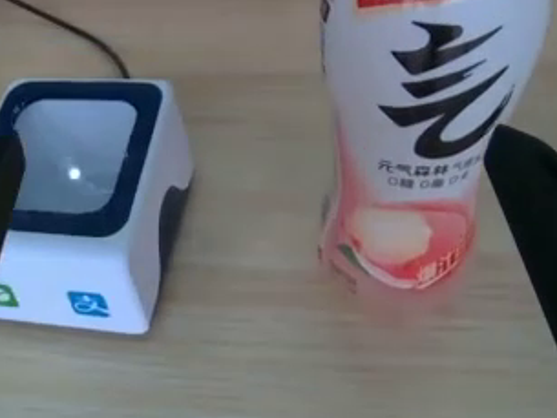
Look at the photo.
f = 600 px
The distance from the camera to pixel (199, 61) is 0.43m.
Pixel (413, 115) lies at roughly 0.18m from the camera.
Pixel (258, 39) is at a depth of 0.44m.
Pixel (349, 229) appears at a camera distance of 0.24m.
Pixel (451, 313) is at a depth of 0.30m.
